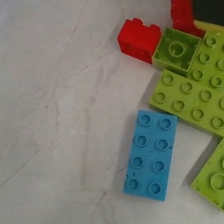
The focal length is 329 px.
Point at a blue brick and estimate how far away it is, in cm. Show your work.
Pixel: (151, 156)
Opposite edges: (143, 197), (159, 112)
Apparent span = √((159 - 143)² + (197 - 112)²) = 86 px
Real span ≈ 6.3 cm
Depth = focal length × real span / apparent span = 329 × 6.3 / 86 = 24.1 cm
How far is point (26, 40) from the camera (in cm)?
31.1
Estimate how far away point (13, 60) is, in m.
0.31
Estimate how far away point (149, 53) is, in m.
0.27
